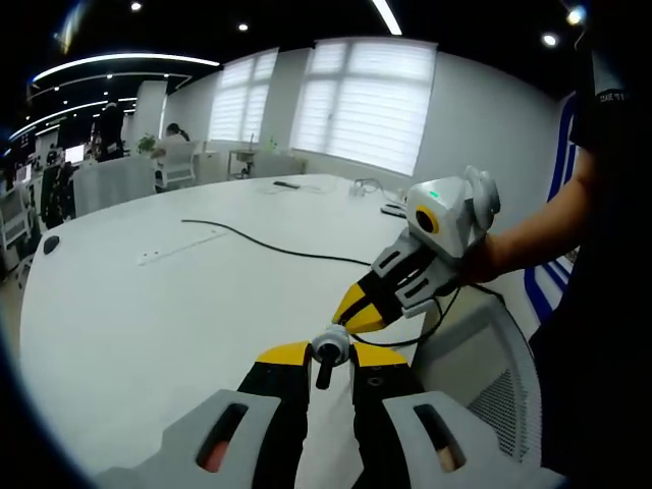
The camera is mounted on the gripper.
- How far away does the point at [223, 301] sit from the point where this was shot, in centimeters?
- Its depth is about 36.0 cm.
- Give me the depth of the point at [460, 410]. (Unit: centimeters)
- Its depth is about 4.5 cm.
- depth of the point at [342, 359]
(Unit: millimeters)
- Estimated at 110 mm.
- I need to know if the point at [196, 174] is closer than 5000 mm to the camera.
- yes
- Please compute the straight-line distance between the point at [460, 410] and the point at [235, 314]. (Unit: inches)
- Best guess: 14.4 in.
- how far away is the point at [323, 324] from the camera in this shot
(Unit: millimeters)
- I'd say 367 mm.
